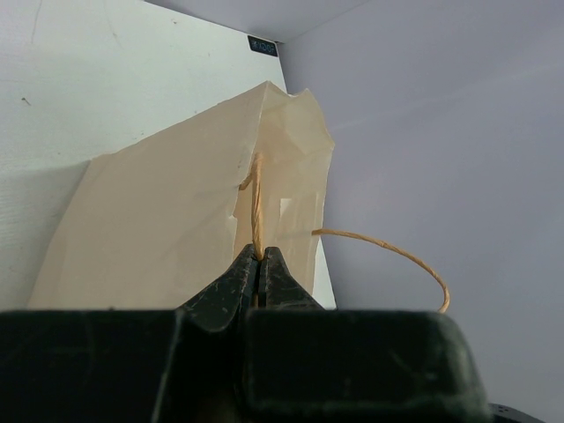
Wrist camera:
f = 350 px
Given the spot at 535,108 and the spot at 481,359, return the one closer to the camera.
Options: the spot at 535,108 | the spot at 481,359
the spot at 535,108
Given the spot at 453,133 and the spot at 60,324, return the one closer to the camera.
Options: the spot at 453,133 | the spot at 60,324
the spot at 60,324
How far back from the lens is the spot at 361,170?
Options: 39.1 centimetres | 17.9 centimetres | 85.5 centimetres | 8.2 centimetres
85.5 centimetres
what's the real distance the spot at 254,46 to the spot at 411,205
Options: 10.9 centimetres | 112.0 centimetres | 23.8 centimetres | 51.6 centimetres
51.6 centimetres
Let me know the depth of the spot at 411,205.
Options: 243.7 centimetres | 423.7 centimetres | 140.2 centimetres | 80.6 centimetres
80.6 centimetres
